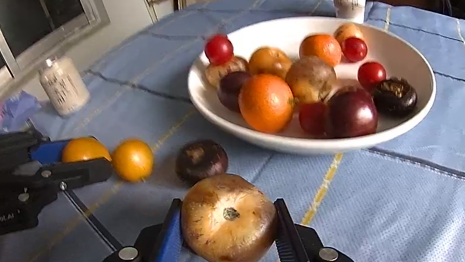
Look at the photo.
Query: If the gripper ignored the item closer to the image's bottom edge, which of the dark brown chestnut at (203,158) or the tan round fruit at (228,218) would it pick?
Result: the dark brown chestnut
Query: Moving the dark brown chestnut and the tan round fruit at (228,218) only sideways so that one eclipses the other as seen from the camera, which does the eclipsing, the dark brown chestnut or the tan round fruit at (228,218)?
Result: the tan round fruit
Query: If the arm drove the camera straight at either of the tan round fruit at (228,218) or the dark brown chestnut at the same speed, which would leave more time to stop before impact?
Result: the dark brown chestnut
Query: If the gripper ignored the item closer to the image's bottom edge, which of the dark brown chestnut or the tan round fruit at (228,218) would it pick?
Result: the dark brown chestnut
